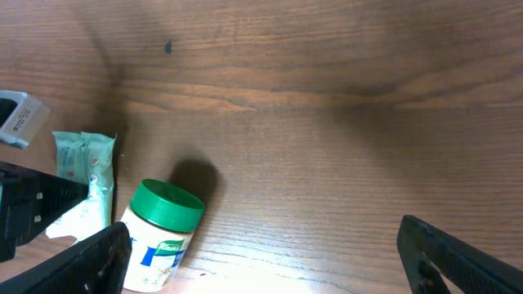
Operator: How far in the gripper's pointing direction does the pale green crinkly plastic pouch at pixel x=84, y=155 lie beyond the fingertips?
A: 0.13 m
B: 0.19 m
Robot: B
Operator: Which direction, left or right, aligns the end effector with the pale green crinkly plastic pouch at pixel x=84, y=155?
A: left
B: right
Robot: A
Operator: If the gripper moves 0.15 m in the direction it points, is it still short of the green lid at pixel x=169, y=207, or not?
A: No
B: Yes
Robot: A
Operator: Does the green lid at pixel x=169, y=207 sit on the left-hand side of the gripper in this picture?
A: No
B: Yes
Robot: B
